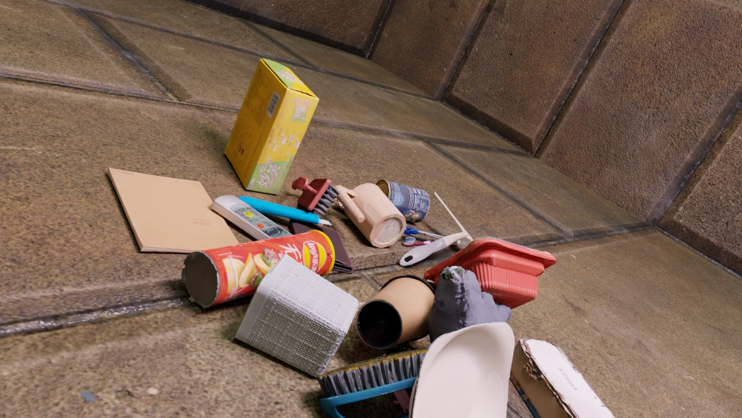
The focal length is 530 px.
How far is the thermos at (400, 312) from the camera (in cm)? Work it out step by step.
Opposite edges: (358, 312), (429, 312)
Real span across the line of sight ≈ 9.4 cm
Apparent span = 429 − 358 = 71 px
Depth = focal length × real span ÷ apparent span = 530 × 9.4 ÷ 71 = 70.2 cm
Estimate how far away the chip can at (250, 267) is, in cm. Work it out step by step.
Opposite edges: (184, 284), (332, 243)
Real span across the line of sight ≈ 20.5 cm
Apparent span = √((332 − 184)² + (284 − 243)²) = 154 px
Depth = focal length × real span ÷ apparent span = 530 × 20.5 ÷ 154 = 70.6 cm
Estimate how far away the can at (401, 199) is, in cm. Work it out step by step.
Opposite edges: (383, 179), (419, 222)
Real span across the line of sight ≈ 12.0 cm
Apparent span = √((419 − 383)² + (222 − 179)²) = 56 px
Depth = focal length × real span ÷ apparent span = 530 × 12.0 ÷ 56 = 113.6 cm
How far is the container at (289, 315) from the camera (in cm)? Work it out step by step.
Opposite edges: (253, 294), (344, 339)
Real span across the line of sight ≈ 11.9 cm
Apparent span = √((344 − 253)² + (339 − 294)²) = 102 px
Depth = focal length × real span ÷ apparent span = 530 × 11.9 ÷ 102 = 61.8 cm
